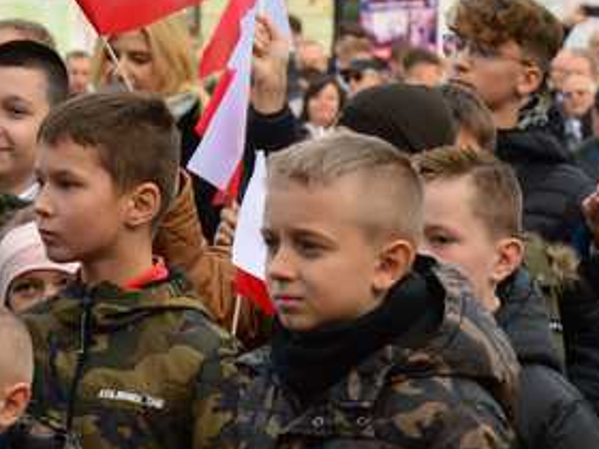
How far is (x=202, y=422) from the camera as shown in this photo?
4.83 meters

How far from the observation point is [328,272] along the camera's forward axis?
4195 millimetres

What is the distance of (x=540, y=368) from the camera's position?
16.9 ft

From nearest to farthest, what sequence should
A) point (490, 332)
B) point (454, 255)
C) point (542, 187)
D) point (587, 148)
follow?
point (490, 332), point (454, 255), point (542, 187), point (587, 148)

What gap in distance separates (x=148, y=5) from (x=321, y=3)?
118 ft

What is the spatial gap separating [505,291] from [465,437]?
126 centimetres

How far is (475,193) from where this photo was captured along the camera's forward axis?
16.9ft

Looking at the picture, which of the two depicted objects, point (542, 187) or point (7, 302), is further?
point (542, 187)

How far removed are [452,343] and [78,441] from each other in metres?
0.92

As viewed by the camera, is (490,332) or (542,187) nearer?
(490,332)

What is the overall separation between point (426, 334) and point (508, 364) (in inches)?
6.1

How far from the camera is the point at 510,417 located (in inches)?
168

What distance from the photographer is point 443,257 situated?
5099 millimetres

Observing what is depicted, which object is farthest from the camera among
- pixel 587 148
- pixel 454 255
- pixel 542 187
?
pixel 587 148

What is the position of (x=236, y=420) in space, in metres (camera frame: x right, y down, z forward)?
(-0.12, 0.36, 4.79)

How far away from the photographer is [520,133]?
6.98 metres

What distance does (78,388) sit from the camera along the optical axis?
4.82 metres

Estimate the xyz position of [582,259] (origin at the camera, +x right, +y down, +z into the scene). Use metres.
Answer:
(0.68, 0.08, 6.19)

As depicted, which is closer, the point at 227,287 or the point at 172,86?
the point at 227,287

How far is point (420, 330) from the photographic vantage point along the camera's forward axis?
13.8 ft

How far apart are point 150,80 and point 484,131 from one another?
1288 mm

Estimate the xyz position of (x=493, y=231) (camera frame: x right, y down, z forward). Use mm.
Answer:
(384, 15, 5150)

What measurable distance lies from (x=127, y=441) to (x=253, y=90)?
2600mm
